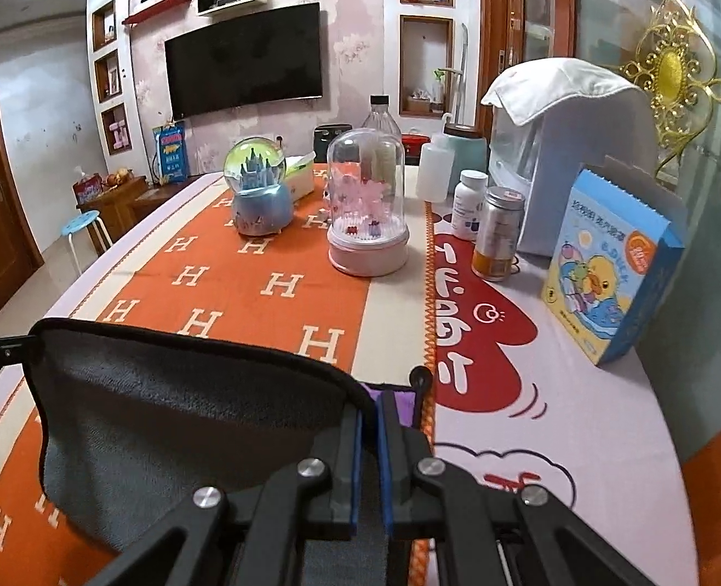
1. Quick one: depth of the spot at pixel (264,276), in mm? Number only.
427
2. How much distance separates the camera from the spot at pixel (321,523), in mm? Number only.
62
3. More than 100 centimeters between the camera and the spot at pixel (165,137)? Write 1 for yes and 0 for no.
1
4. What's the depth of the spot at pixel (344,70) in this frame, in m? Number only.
1.681
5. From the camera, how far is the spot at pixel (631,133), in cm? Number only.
28.3
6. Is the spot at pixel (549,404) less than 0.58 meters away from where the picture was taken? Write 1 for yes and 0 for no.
1
